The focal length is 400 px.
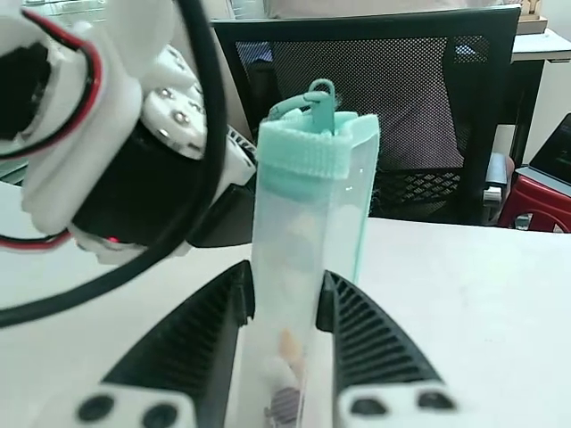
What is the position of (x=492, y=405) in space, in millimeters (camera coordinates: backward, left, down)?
(-289, -141, 137)

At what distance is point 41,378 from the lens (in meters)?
0.325

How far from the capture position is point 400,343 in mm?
99

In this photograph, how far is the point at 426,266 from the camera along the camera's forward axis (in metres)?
0.423

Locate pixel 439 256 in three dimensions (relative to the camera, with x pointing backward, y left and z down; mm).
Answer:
(-437, -156, 46)

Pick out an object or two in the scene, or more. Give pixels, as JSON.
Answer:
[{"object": "black mesh chair", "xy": [401, 99]}]

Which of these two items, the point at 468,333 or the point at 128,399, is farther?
the point at 468,333

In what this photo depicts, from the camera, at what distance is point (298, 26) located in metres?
0.671

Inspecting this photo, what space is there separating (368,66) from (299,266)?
626mm

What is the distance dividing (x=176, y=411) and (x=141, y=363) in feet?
0.058

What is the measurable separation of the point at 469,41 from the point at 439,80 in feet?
0.246

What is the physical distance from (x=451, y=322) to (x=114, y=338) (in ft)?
0.982

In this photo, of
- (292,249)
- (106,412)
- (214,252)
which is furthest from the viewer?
(214,252)

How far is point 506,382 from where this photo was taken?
0.997ft

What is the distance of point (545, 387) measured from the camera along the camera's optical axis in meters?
0.299

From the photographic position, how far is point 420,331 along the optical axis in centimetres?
35.0

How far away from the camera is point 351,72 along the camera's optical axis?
70.4cm

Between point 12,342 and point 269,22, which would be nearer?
point 12,342
